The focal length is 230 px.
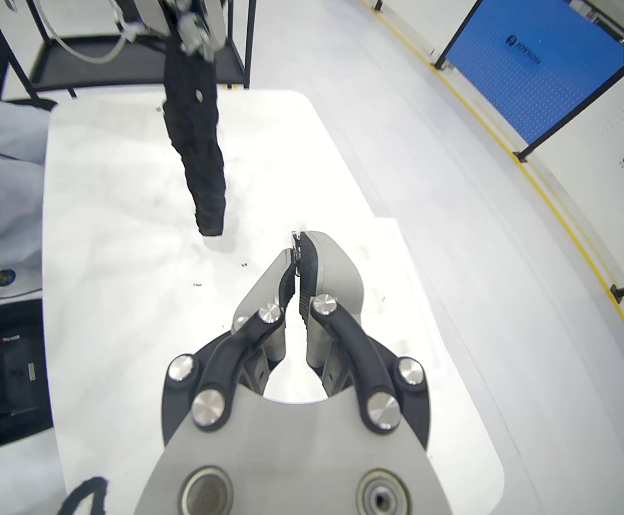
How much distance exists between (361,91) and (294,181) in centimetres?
198.6

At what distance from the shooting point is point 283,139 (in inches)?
21.82

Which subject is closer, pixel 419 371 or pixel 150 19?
pixel 419 371

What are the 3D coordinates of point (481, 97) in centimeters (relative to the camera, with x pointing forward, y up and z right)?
(248.6, 178.0, 210.6)

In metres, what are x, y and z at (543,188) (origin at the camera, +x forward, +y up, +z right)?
(2.100, 0.626, 2.414)

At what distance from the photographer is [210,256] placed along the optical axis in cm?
39.5

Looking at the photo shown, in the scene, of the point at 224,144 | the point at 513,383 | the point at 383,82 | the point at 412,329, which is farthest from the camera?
the point at 383,82

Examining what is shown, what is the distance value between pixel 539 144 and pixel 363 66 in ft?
6.46

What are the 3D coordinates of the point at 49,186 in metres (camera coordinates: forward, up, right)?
(0.377, 0.112, -0.431)

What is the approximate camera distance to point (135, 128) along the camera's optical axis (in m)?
0.47

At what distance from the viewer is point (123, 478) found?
0.834ft

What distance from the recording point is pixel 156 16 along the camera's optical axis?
0.14m

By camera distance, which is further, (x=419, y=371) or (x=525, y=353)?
(x=525, y=353)

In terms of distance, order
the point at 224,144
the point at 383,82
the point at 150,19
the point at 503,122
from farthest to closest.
the point at 503,122 → the point at 383,82 → the point at 224,144 → the point at 150,19

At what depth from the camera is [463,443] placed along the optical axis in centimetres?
36.3

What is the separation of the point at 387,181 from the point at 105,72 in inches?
58.80

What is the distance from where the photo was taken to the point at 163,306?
0.35 m

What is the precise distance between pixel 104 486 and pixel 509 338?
5.600 ft

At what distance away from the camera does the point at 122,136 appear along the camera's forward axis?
0.45 meters

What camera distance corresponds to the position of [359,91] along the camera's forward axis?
1.96m

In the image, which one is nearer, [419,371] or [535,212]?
[419,371]

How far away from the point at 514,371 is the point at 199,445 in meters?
1.68

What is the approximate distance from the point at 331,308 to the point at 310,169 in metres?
0.49
